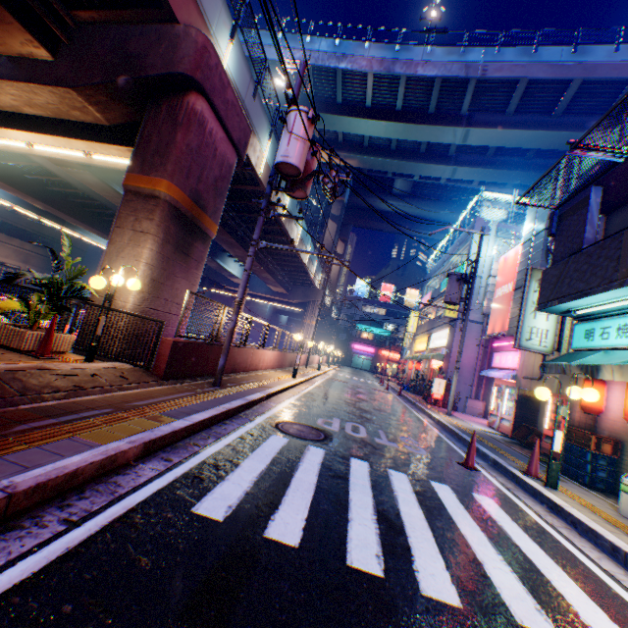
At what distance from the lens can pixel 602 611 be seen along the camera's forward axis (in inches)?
120

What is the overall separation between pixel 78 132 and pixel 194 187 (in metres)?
4.62

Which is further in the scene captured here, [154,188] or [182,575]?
[154,188]

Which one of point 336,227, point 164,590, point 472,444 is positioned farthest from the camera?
point 336,227

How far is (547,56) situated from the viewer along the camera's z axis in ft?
75.3

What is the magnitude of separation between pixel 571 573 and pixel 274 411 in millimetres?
6073

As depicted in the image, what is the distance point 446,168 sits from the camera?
32625 millimetres

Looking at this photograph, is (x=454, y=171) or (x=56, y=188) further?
(x=454, y=171)

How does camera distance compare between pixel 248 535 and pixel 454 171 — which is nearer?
pixel 248 535

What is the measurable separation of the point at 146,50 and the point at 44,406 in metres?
9.54

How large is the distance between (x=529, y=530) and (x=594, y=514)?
1811 mm

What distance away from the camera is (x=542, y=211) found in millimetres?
15195

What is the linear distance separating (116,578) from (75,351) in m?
7.96

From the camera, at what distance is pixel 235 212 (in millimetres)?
20875

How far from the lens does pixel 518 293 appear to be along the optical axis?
51.5 ft

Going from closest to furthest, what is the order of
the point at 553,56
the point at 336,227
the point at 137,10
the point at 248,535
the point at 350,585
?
the point at 350,585 < the point at 248,535 < the point at 137,10 < the point at 553,56 < the point at 336,227

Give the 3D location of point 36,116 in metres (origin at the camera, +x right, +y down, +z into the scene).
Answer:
(-9.34, -6.66, 10.58)

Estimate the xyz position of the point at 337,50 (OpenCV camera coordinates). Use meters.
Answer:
(1.92, -21.93, 26.14)

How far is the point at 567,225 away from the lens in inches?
341

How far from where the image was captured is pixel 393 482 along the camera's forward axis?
5.16m

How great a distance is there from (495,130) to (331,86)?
14.7 metres

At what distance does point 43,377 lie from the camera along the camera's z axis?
4.91 m

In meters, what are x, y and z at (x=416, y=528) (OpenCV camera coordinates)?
(1.24, 2.59, 3.79)
